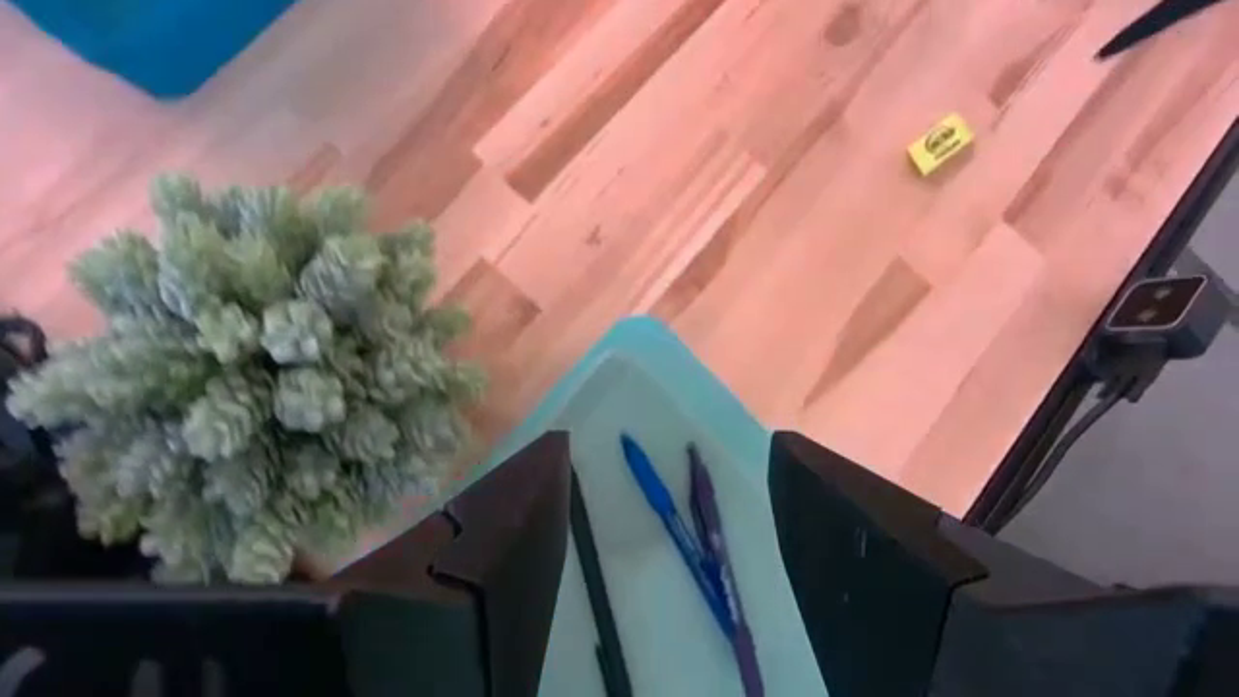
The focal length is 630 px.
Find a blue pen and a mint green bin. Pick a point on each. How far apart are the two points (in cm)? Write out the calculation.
Blue pen: at (651, 484), depth ≈ 34.5 cm
Mint green bin: at (639, 388), depth ≈ 35.2 cm
Offset across the image ≈ 5.3 cm
Depth offset = 35.2 − 34.5 = 0.7 cm
Straight-line distance = √(offset across the image² + depth offset²) = √(5.3² + 0.7²) = 5.3 cm
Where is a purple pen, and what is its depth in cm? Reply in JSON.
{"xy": [703, 502], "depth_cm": 35.0}
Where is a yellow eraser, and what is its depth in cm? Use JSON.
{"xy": [949, 136], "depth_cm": 39.6}
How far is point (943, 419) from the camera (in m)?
0.386
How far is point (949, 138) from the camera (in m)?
0.396
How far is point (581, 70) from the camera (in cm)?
36.0
